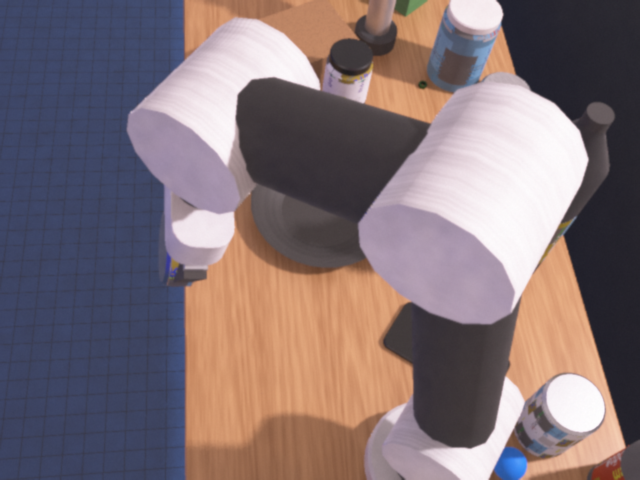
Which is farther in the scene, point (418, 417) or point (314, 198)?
point (418, 417)

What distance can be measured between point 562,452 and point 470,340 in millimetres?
442

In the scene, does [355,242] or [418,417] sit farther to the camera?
[355,242]

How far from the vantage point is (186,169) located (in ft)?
1.83

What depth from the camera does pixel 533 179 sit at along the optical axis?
42.9 cm

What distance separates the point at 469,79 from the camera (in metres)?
1.17

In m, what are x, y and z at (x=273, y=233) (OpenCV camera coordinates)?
(-0.064, -0.009, 1.017)

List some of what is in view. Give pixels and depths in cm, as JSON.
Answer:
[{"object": "can", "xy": [560, 415], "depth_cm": 82.5}, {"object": "ball", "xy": [511, 464], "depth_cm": 86.5}]

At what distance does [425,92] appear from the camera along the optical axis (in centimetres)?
119.4

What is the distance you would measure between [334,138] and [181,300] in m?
1.56

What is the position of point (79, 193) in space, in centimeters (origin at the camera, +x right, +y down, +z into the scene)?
(-69.0, -13.3, 211.8)

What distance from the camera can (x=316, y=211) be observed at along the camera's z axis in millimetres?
1055

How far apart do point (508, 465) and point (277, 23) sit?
69.8cm

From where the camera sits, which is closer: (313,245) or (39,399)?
(313,245)

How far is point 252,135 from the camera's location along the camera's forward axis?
0.52 meters

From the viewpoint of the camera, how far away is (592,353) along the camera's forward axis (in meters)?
0.99

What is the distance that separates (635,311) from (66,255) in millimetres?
1438

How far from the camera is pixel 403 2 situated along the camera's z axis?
1258 millimetres
